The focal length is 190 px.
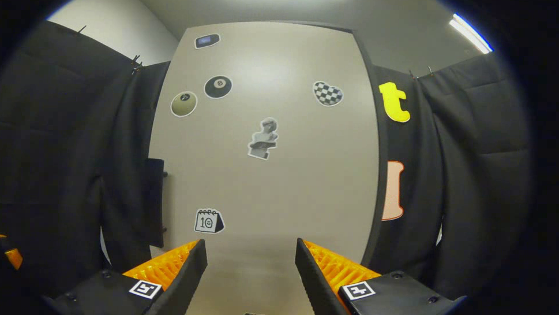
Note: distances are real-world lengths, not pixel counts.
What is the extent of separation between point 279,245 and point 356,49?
0.428m

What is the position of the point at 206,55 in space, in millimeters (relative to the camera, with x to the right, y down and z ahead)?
(-127, -220, 278)

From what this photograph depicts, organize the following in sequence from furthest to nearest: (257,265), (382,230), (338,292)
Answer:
1. (382,230)
2. (257,265)
3. (338,292)

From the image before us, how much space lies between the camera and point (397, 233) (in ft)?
2.247

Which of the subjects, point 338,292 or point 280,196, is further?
point 280,196

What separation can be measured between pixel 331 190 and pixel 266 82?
8.18 inches

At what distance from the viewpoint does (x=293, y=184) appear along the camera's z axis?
24.9 centimetres

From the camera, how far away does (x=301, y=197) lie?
247 millimetres

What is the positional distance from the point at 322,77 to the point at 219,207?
0.917ft

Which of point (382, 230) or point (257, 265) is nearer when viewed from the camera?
point (257, 265)

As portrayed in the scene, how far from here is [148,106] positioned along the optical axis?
0.586 metres

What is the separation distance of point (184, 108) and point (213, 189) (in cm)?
15.4

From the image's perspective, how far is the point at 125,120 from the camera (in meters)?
0.550

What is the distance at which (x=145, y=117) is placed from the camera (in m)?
0.577

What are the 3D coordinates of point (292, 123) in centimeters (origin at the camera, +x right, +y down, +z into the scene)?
(1.9, -5.4, 26.1)

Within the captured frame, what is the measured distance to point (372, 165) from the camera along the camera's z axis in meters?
0.259

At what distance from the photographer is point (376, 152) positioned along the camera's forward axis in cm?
26.3

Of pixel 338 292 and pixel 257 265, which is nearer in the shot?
pixel 338 292

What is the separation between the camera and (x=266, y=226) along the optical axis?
238 millimetres

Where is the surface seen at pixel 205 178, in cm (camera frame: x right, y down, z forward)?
(-10.4, 3.3, 24.4)

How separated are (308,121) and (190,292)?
10.28 inches

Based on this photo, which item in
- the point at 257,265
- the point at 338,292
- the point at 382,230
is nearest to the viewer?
the point at 338,292

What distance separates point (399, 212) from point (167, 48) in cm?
275.0
